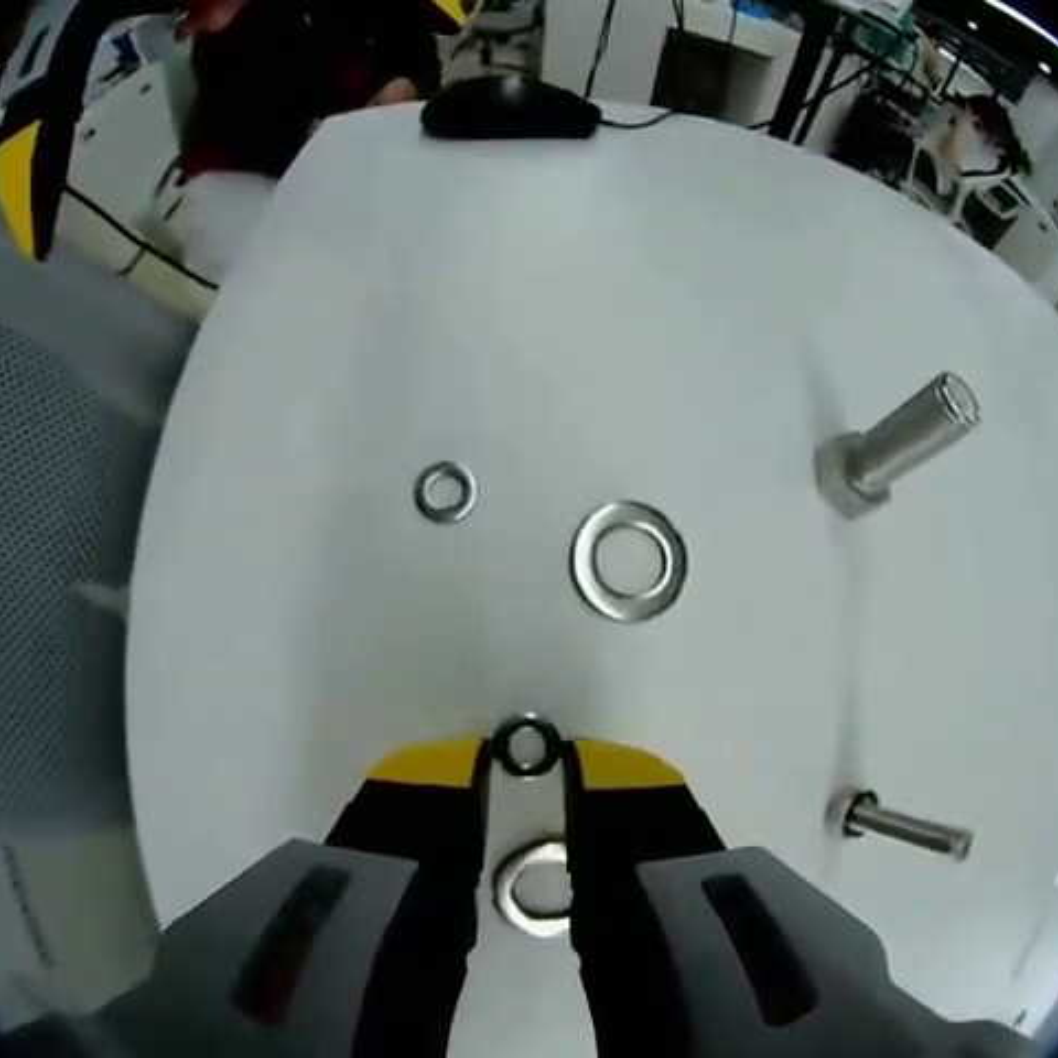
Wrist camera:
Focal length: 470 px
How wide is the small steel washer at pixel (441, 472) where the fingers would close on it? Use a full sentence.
From the image, the width of the small steel washer at pixel (441, 472) is estimated at 19 millimeters.
